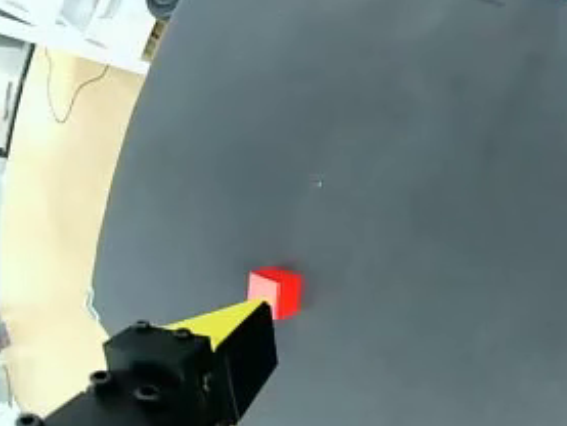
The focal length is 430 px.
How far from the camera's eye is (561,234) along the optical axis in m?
0.224

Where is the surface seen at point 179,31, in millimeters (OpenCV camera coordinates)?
(-123, -184, 429)

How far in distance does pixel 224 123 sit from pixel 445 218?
215mm

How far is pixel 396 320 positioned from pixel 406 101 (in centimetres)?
15.6

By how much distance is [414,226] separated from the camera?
28.2cm

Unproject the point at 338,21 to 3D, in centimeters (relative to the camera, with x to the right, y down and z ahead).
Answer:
(3.8, -14.9, 31.4)

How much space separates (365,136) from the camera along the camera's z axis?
301mm

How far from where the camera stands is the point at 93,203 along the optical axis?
6.471 ft

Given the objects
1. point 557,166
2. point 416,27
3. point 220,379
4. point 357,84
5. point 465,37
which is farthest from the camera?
point 357,84

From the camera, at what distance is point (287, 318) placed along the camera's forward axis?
35.0cm

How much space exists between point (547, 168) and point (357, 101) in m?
0.145

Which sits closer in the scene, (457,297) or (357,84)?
(457,297)

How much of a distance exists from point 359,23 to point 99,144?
1.896 metres

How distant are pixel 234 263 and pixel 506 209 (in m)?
0.233

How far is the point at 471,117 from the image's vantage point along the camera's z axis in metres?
0.255

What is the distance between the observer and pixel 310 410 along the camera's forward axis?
34.4 centimetres

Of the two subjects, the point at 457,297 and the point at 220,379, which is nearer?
the point at 220,379

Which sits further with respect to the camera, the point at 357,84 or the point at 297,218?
the point at 297,218

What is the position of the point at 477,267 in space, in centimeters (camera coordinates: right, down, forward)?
(12.3, 3.8, 25.7)

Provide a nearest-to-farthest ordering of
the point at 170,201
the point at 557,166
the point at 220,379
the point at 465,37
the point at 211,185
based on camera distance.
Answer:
the point at 220,379
the point at 557,166
the point at 465,37
the point at 211,185
the point at 170,201

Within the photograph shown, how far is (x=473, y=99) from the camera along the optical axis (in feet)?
0.832

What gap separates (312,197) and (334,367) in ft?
0.442

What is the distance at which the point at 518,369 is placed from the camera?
243mm
